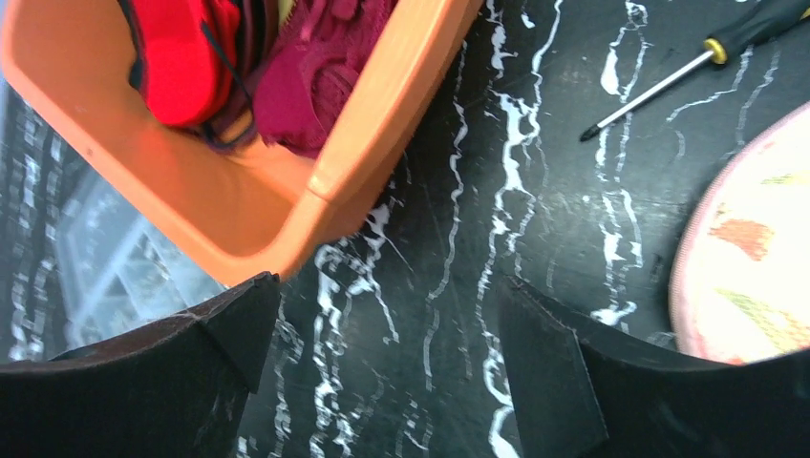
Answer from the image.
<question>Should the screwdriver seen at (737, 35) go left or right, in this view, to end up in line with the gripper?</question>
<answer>Left</answer>
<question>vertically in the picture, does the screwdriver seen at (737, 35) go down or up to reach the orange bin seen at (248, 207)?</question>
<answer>Down</answer>
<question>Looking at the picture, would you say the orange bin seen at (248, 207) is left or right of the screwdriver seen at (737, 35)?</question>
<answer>Left</answer>
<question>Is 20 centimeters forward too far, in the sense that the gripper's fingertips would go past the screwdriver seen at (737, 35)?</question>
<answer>Yes</answer>
